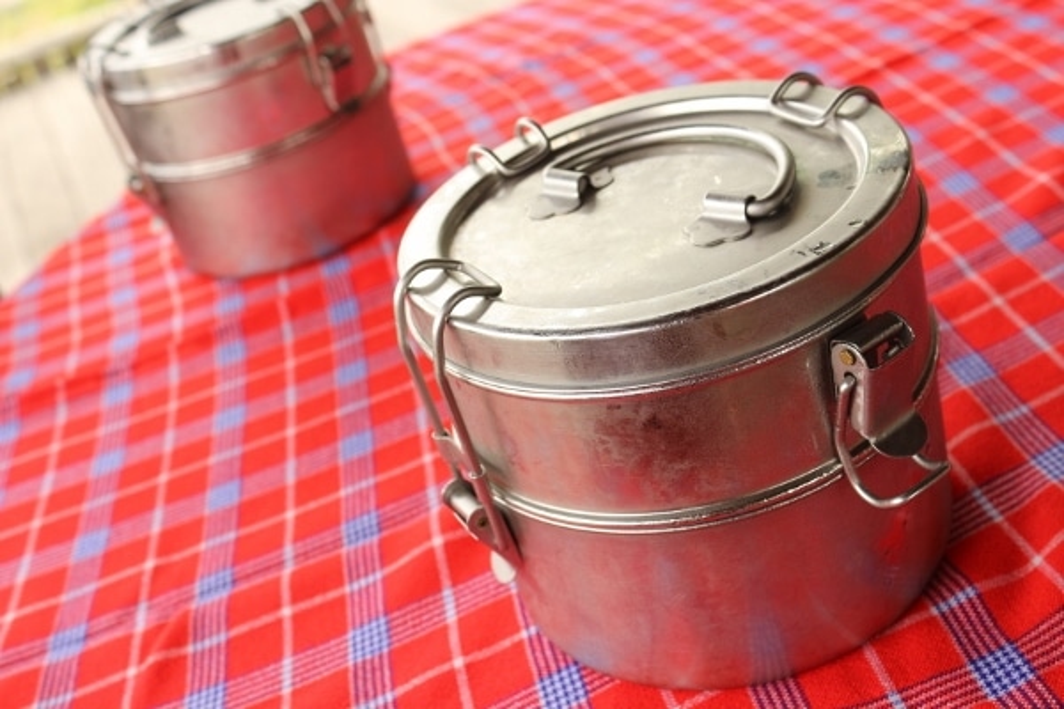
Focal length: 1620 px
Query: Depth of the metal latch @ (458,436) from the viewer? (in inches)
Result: About 16.1 in from the camera.
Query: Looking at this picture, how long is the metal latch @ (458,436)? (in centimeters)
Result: I'd guess 8.5 cm.
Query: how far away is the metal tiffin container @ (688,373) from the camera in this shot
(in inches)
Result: It's about 14.7 in away.
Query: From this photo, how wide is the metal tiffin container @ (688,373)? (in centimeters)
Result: Around 14.8 cm across.
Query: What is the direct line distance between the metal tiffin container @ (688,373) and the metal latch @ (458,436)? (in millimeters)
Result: Around 68 mm, point to point.
